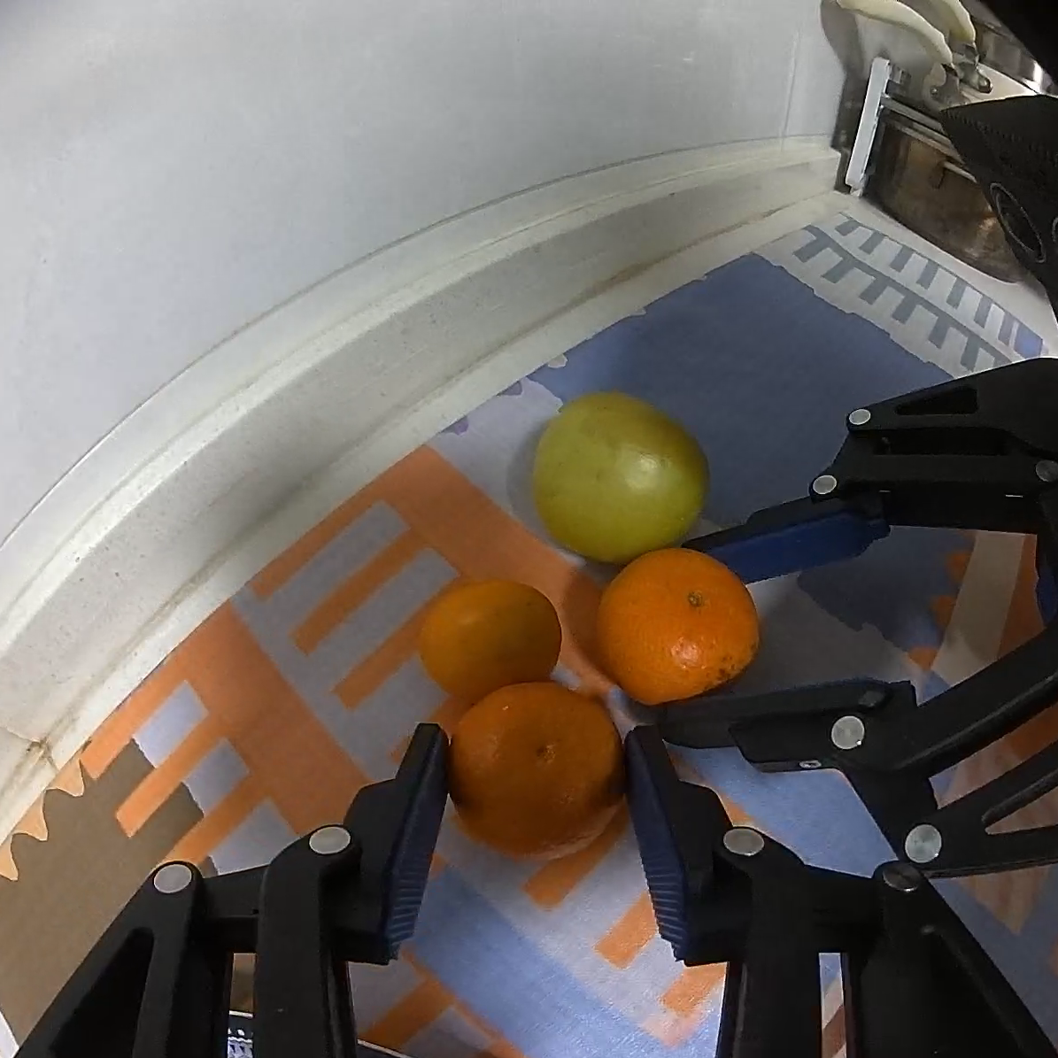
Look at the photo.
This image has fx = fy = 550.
1. what's the camera-frame offset from the yellow-green apple at (618, 474) to the white ledge at (233, 444) (left/right, up/down, forward/back)? I need it in metres.
0.119 m left, 0.019 m up, 0.019 m forward.
2. Is the yellow-green apple too broad to fit between fingers with a 0.02 m opening? True or false?
True.
